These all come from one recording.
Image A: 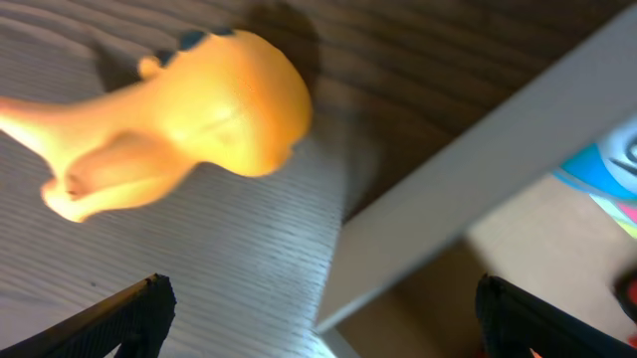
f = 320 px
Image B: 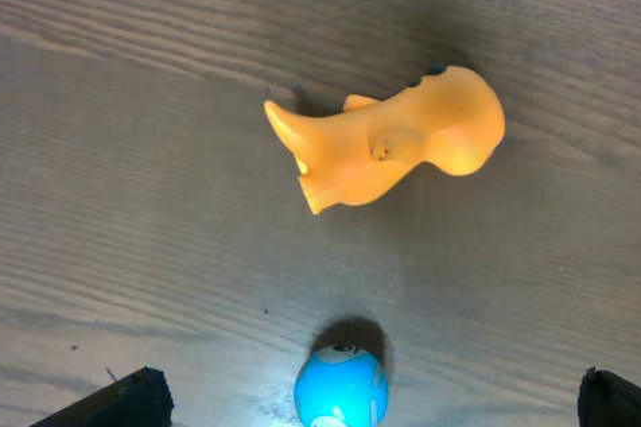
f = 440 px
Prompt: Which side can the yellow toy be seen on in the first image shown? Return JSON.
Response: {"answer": "left"}

